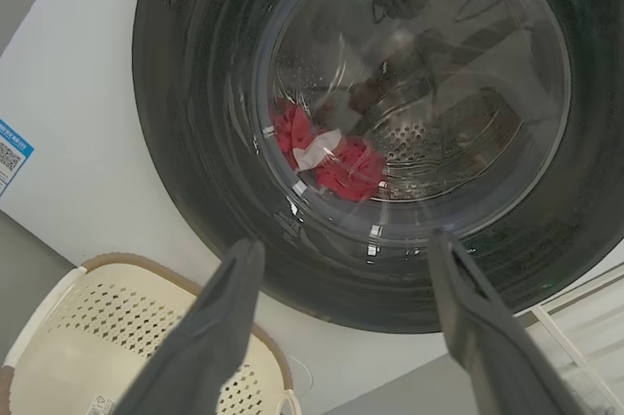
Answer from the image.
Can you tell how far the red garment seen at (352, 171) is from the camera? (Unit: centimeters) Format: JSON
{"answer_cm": 49.7}
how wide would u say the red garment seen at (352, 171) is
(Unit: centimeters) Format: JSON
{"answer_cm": 6.5}
